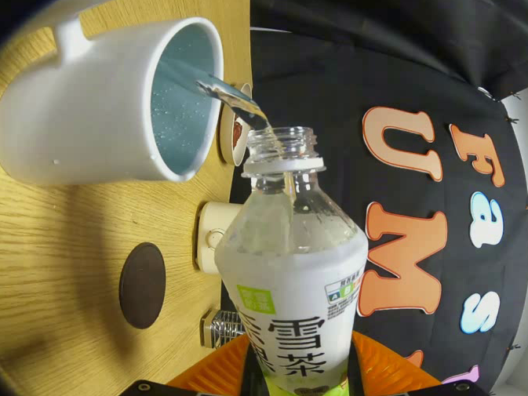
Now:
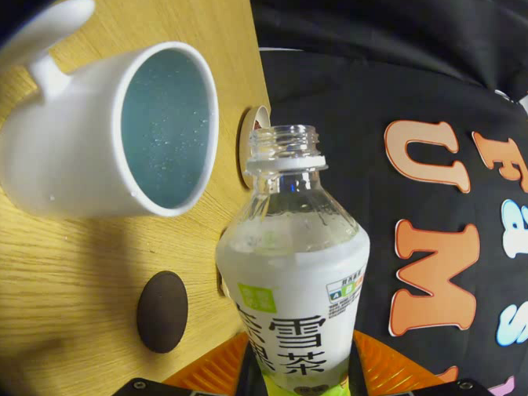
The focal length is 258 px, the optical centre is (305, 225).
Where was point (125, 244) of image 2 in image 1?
[110, 213]
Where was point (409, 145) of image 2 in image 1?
[386, 131]
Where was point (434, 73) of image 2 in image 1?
[419, 64]
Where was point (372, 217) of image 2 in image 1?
[345, 197]
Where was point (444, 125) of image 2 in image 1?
[422, 115]
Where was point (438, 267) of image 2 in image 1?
[407, 250]
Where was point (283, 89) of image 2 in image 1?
[267, 68]
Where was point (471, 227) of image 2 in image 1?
[440, 214]
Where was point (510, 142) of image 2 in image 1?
[486, 137]
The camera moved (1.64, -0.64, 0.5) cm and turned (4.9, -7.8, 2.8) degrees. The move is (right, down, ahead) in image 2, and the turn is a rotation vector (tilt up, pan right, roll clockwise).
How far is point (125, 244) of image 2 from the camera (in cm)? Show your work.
Same point in image 1: (110, 213)
Lens distortion: too large to triangulate
Estimated depth ≈ 16.4 cm
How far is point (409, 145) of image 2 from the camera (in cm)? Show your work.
Same point in image 1: (386, 131)
Lens distortion: too large to triangulate
Estimated depth ≈ 74.7 cm
